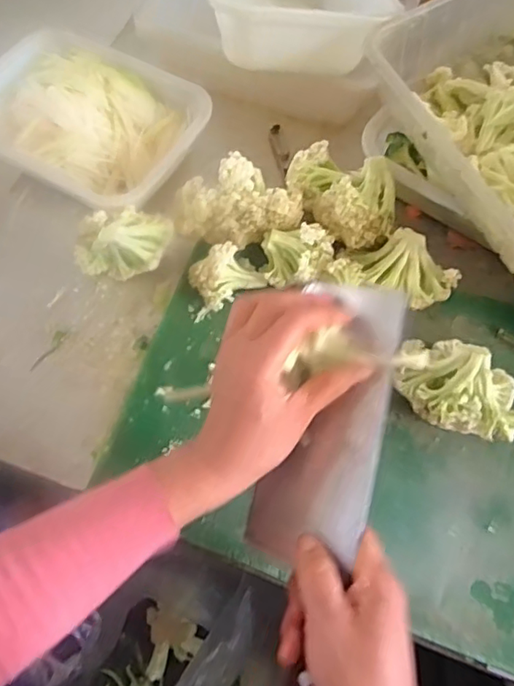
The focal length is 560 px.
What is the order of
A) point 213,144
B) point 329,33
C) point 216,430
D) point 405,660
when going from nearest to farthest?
point 405,660, point 216,430, point 329,33, point 213,144

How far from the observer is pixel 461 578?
1.629 feet

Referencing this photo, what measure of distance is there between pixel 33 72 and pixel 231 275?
1.239 feet

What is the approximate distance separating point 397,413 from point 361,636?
0.23 meters

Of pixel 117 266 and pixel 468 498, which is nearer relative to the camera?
pixel 468 498

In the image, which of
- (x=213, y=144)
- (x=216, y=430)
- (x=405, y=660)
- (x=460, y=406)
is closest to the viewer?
(x=405, y=660)

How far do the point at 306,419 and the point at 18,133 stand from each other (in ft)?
1.53

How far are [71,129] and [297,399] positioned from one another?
0.43m

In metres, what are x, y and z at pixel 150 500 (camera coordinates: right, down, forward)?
(-0.074, 0.104, 0.388)

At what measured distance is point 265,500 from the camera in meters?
0.45

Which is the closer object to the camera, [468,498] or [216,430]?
[216,430]

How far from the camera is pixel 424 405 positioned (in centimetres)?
50.9

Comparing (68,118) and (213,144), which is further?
(213,144)

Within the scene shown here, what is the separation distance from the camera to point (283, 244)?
55.1 centimetres

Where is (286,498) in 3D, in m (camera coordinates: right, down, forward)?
(0.020, 0.115, 0.444)

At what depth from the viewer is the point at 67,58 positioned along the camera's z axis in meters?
0.65

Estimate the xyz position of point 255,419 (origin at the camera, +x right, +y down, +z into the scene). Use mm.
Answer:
(-3, 51, 394)

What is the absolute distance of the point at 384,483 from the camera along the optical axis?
0.52m

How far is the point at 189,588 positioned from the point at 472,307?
1.780 ft

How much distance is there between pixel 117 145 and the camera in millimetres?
622

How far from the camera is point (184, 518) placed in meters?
0.39

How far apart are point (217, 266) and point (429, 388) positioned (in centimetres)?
22.3

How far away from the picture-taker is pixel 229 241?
55.8 centimetres
